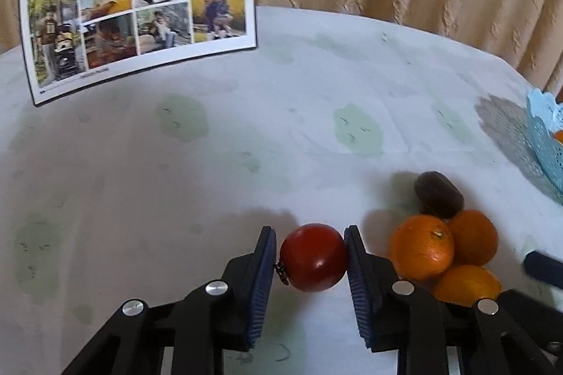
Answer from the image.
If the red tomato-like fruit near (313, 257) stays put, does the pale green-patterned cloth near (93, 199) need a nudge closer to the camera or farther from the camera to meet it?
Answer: closer
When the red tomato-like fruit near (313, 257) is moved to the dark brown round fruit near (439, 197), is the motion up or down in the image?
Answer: up
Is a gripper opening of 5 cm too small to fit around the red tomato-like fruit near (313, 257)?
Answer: No.
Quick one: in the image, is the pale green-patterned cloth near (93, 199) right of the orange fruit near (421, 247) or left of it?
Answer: left
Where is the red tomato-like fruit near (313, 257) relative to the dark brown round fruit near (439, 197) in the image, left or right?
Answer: left
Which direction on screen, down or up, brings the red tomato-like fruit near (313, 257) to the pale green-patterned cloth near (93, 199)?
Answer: up
